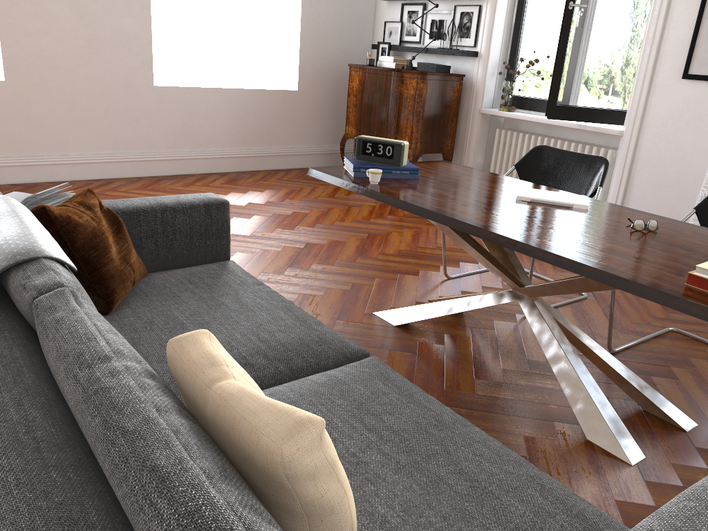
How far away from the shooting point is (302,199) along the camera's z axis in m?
5.76

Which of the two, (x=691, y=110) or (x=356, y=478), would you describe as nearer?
(x=356, y=478)

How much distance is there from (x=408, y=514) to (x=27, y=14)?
17.9ft

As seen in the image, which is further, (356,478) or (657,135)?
(657,135)

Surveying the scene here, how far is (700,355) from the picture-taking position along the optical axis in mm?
3187

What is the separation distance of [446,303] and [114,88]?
424 centimetres

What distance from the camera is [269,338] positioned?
2.12m

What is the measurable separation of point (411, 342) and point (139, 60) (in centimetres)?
429

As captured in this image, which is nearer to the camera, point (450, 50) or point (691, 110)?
point (691, 110)

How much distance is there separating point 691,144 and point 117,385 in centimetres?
474

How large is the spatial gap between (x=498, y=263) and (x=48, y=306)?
2.04 m

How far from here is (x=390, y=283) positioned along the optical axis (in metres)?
3.83

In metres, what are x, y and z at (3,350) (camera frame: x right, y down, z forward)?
(-0.79, 0.16, 1.39)

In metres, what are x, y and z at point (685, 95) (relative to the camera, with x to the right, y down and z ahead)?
(2.47, -1.37, 4.56)

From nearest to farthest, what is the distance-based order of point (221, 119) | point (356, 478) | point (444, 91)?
point (356, 478) < point (444, 91) < point (221, 119)

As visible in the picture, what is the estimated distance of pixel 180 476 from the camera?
85 cm

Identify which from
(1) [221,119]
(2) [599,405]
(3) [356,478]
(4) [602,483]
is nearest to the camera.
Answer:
(3) [356,478]

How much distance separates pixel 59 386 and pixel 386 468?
773 millimetres

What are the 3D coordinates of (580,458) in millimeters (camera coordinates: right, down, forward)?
(839, 664, 2271)

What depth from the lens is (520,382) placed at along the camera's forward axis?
2779 millimetres

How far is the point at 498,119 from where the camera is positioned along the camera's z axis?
634cm

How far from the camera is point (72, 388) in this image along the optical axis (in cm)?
110

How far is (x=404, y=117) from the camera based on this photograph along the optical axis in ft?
20.0
